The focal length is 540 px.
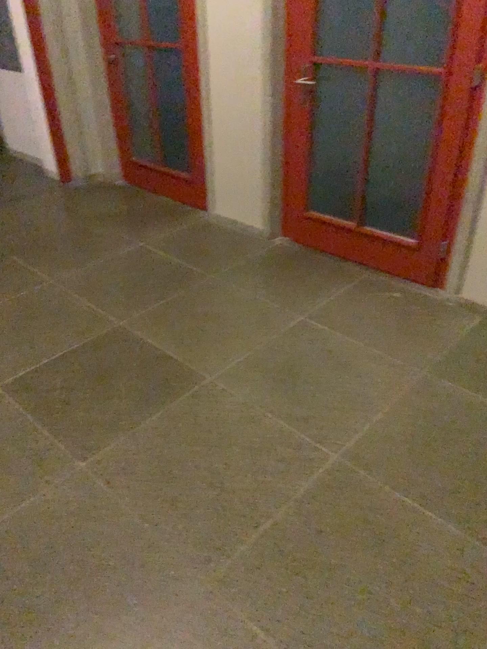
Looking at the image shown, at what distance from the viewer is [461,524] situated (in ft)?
5.83

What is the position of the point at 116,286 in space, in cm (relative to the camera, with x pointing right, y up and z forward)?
(-74, 18, 318)

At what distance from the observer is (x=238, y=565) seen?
1681mm

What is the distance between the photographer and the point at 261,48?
3080mm

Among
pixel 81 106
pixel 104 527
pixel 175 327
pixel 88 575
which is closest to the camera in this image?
pixel 88 575

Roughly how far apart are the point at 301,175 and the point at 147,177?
1.56 metres

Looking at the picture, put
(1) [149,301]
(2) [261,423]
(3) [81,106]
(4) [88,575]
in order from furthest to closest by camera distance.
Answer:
(3) [81,106] > (1) [149,301] > (2) [261,423] > (4) [88,575]

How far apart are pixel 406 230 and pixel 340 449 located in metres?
1.51

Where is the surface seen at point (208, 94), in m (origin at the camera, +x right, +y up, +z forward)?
(-0.22, 1.45, 3.49)

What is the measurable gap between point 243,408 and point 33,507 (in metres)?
0.88

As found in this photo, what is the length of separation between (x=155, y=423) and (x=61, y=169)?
3177 mm

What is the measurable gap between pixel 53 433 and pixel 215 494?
0.74 metres

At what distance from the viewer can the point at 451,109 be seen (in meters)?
2.59

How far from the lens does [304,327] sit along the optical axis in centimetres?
278

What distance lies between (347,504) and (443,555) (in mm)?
332

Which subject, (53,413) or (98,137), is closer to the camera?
(53,413)

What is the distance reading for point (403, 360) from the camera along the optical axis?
99.4 inches

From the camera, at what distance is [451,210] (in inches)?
109

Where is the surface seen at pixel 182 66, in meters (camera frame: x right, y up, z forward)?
(-0.39, 1.65, 3.55)

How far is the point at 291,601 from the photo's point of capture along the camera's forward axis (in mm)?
1582

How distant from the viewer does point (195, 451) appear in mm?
2082

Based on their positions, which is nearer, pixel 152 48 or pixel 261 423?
pixel 261 423
